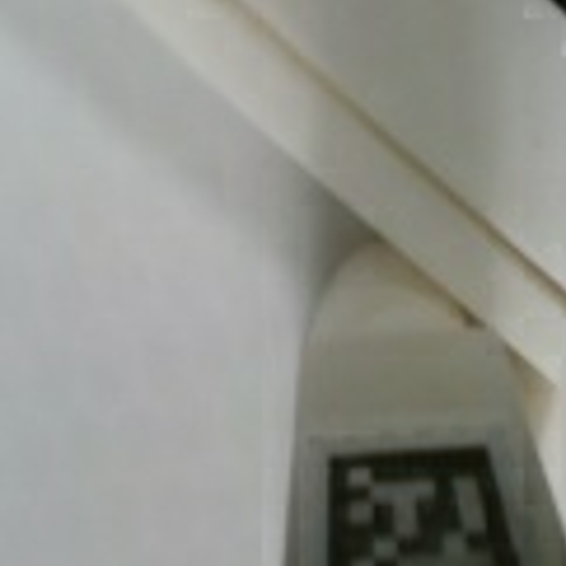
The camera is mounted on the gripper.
Measure the straight-line distance from the surface at (381,264) to the surface at (404,231). (Unit: m)
0.019 meters
Depth of the surface at (507,180) from the viewer (m)?
0.108 meters
Is the surface at (390,142) nearer to the point the photo was taken from than the surface at (254,423)? Reply YES or NO.
YES
Give me the depth of the surface at (381,264). (Unit: m)
0.129 meters
